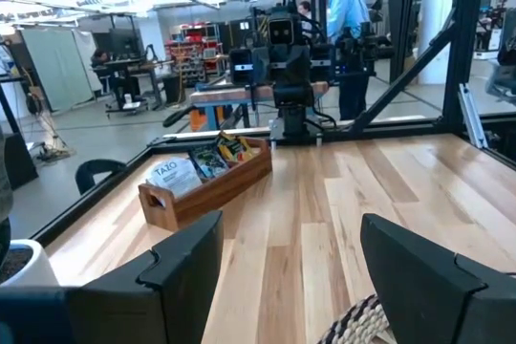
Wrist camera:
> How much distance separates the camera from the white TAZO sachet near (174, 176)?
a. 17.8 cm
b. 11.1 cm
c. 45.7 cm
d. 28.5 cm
c
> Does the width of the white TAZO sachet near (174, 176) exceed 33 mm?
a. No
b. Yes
b
